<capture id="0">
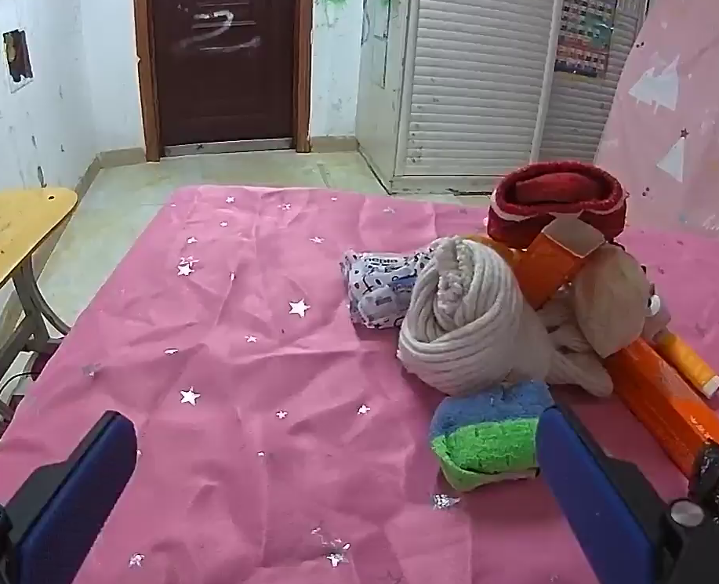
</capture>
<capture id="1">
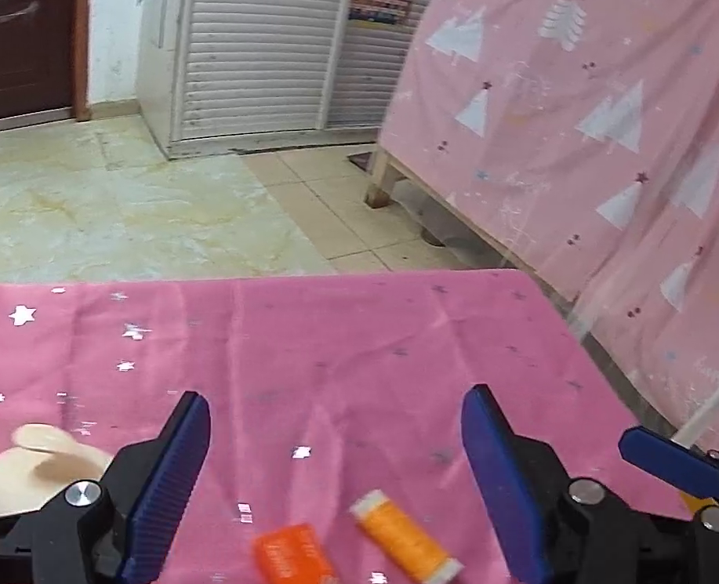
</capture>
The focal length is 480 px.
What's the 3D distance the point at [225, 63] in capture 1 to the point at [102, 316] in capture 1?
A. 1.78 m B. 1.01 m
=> A
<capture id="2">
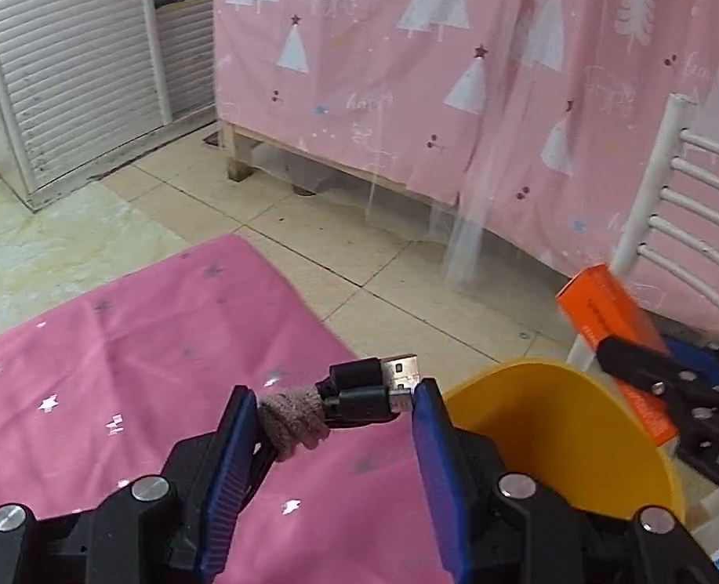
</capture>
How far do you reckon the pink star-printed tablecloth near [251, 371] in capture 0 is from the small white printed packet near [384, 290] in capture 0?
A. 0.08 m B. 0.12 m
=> A
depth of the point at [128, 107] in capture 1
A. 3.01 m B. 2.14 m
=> B
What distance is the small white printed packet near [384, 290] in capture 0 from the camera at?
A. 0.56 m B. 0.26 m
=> B
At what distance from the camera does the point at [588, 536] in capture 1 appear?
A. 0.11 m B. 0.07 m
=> B
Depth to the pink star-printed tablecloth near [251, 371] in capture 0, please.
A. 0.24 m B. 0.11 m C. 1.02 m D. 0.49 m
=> A
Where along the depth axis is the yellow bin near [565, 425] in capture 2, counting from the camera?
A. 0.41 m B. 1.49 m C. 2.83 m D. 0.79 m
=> A
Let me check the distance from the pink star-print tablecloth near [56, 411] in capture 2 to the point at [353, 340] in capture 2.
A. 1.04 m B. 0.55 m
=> A
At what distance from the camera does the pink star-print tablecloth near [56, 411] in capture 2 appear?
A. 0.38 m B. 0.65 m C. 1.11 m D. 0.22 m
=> D
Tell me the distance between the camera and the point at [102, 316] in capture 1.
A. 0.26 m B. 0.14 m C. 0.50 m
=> A
